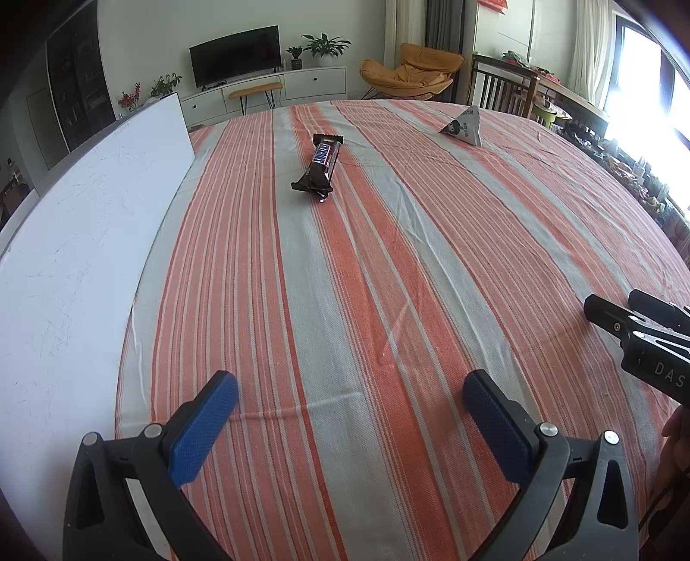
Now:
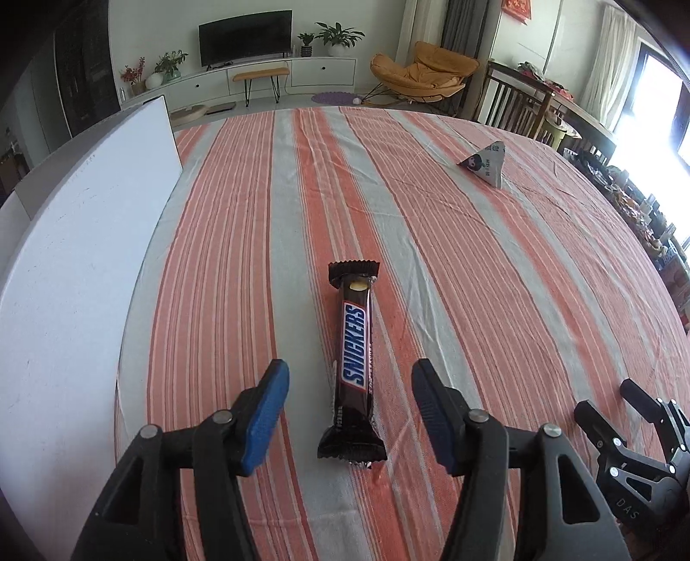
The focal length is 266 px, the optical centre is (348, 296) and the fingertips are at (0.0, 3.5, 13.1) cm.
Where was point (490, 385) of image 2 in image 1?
[486, 278]
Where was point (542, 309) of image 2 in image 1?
[529, 226]
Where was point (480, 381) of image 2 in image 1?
[475, 274]
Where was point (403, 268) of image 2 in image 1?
[391, 196]
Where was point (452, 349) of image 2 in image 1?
[442, 248]
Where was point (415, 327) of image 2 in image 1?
[406, 233]
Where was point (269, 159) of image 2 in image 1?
[271, 140]
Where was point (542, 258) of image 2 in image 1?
[524, 193]
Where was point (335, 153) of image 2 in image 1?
[328, 131]
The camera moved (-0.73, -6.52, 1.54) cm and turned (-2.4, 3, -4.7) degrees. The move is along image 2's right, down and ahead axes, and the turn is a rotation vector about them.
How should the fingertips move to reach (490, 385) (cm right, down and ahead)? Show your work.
Same point in image 1: (486, 278)
Lens distortion: too large to triangulate
Estimated depth ~ 13.8 cm
Right of the camera ~ 8.6 cm
Down from the camera ~ 5.3 cm
Offset = (right, down, depth) - fingertips = (8.6, 5.3, 13.8) - (0.0, 3.5, 13.1) = (8.6, 1.8, 0.7) cm
Is that point where the fingertips would close? no
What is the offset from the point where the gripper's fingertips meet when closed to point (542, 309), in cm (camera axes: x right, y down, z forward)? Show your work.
Same point in image 1: (529, 226)
Lens distortion: too large to triangulate
Estimated depth ~ 17.2 cm
Right of the camera ~ 15.7 cm
Down from the camera ~ 1.0 cm
Offset = (right, down, depth) - fingertips = (15.7, 1.0, 17.2) - (0.0, 3.5, 13.1) = (15.7, -2.5, 4.1) cm
Is that point where the fingertips would close? no
